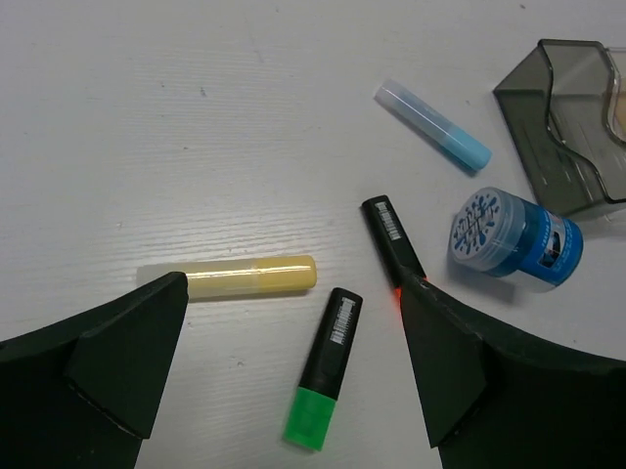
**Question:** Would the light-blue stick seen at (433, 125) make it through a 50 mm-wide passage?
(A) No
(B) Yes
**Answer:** (B) Yes

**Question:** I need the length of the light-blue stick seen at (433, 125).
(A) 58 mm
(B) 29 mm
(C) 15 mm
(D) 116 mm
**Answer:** (D) 116 mm

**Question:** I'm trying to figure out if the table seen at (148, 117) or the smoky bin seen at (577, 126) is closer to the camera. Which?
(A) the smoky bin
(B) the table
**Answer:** (B) the table

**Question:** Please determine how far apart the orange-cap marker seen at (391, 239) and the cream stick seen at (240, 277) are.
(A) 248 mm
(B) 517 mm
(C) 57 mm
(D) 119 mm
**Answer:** (D) 119 mm

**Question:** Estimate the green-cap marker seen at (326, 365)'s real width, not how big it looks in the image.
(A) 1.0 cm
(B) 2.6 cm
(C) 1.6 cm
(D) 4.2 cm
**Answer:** (B) 2.6 cm

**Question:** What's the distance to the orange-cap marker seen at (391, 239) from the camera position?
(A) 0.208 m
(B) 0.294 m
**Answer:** (B) 0.294 m

